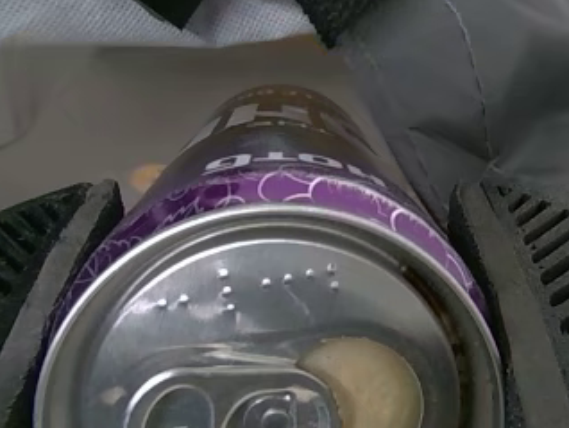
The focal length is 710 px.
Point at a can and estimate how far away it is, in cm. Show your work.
Location: (267, 393)
Edges: (53, 337), (488, 333)
Span in pixels = √((488 - 53)² + (337 - 333)²) = 435 px
Real span ≈ 5.0 cm
Depth = focal length × real span / span in pixels = 710 × 5.0 / 435 = 8.2 cm
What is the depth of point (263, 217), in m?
0.083
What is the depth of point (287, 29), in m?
0.194
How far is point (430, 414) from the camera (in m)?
0.083
